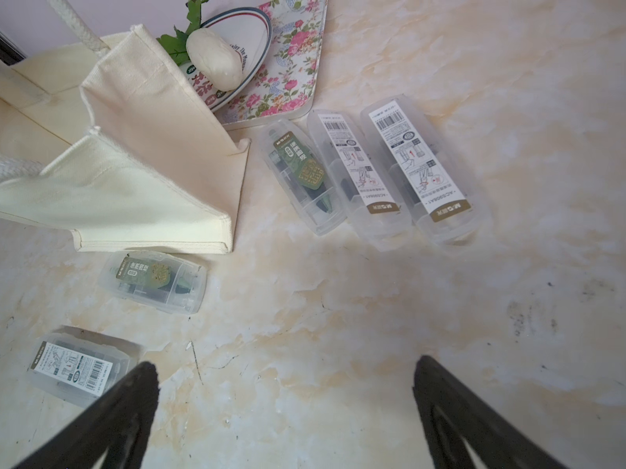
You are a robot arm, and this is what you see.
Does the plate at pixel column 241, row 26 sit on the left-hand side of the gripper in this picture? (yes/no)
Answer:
Yes
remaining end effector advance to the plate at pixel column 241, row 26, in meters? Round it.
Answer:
0.39
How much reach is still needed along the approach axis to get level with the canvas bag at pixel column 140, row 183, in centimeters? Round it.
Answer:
12
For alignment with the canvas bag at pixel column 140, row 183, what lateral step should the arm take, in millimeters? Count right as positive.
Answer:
-107
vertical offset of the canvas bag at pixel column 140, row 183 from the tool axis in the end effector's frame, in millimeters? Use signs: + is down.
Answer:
-29
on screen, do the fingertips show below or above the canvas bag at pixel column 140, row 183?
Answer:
Below
